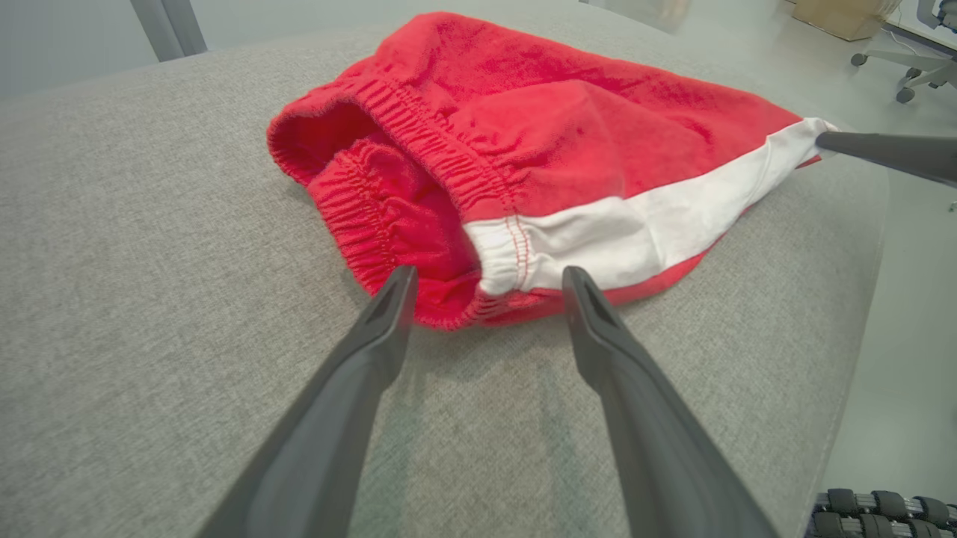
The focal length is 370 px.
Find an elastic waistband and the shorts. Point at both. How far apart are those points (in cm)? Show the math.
Elastic waistband: at (418, 135), depth: about 11.9 cm
Shorts: at (524, 135), depth: about 12.3 cm
Offset in the image plane: about 3.5 cm
Depth offset = 12.3 - 11.9 = 0.4 cm
Straight-line distance = sqrt(offset in the image plane^2 + depth offset^2) = sqrt(3.5^2 + 0.4^2) = 3.5 cm
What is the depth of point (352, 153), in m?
0.126
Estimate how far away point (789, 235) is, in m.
0.230
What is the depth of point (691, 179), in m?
0.189
